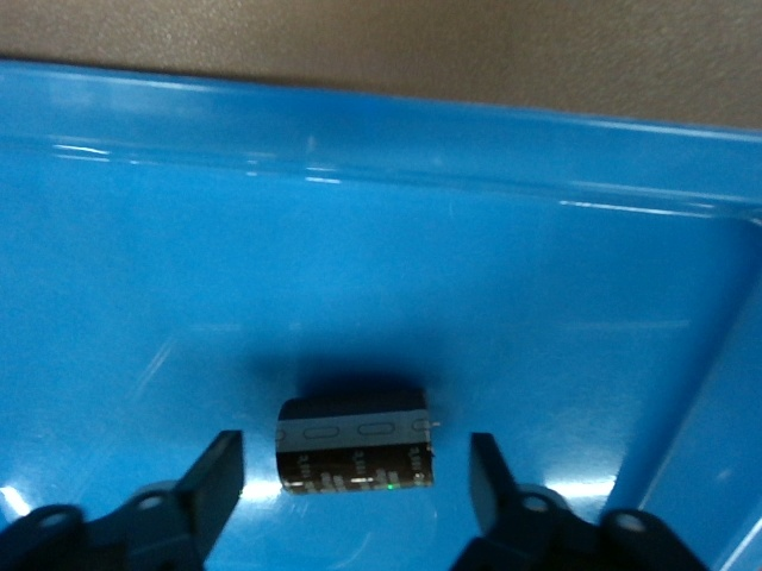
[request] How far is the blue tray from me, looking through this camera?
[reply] 13.1 centimetres
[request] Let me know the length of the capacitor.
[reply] 4.6 centimetres
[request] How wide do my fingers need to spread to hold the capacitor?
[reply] 2.9 centimetres
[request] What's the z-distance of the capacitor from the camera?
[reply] 13.4 centimetres
